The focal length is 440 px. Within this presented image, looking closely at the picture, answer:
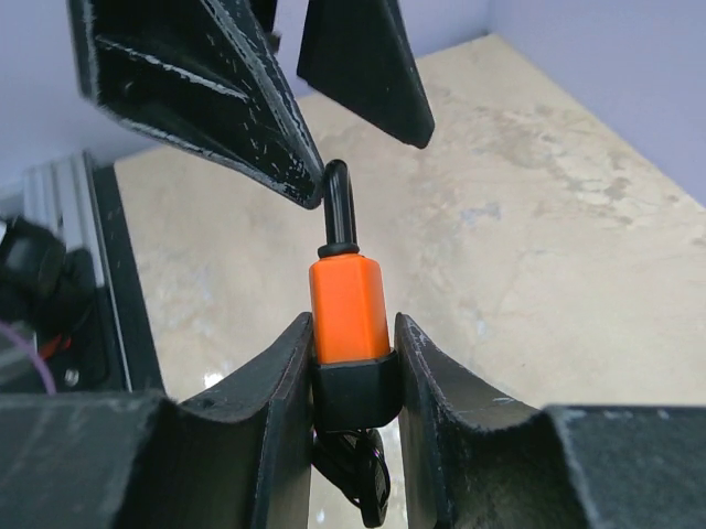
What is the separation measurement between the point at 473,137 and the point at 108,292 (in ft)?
1.801

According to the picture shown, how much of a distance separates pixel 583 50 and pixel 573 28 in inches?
1.46

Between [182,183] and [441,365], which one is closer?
[441,365]

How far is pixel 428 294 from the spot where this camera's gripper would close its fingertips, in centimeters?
37.5

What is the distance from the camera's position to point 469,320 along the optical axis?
494mm

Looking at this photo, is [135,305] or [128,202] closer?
[135,305]

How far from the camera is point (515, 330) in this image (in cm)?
48.5

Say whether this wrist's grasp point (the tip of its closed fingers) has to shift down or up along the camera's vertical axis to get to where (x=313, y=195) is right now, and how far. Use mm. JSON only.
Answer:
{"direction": "up", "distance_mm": 42}

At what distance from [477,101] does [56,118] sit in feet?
2.071

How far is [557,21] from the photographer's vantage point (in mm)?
666

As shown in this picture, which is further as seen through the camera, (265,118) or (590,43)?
(590,43)

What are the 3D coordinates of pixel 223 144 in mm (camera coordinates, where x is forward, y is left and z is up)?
(144, 46, 42)

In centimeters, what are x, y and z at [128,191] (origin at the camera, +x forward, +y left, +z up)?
(63.0, 34.1, 11.7)

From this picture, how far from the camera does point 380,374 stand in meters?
0.092

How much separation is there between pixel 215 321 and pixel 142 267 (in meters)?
0.136

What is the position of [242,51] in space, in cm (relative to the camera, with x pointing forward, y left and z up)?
(12.4, 3.4, 6.3)

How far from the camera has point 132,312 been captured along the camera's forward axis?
52.5 centimetres

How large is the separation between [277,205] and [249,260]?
0.308 ft

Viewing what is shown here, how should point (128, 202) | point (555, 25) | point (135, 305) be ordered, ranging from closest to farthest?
point (135, 305) → point (128, 202) → point (555, 25)

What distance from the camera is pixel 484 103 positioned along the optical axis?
0.693 metres

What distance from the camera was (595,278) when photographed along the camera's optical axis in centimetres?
51.4

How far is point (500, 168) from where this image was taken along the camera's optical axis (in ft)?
2.023

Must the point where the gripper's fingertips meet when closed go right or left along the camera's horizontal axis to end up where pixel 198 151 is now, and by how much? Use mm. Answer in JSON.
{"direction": "left", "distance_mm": 53}

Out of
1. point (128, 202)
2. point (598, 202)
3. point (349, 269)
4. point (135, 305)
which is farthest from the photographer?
point (128, 202)

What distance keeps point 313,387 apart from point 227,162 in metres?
0.091

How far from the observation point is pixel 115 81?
0.458 feet

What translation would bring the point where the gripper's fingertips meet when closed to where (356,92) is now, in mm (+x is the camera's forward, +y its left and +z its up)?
(39, 1, 96)
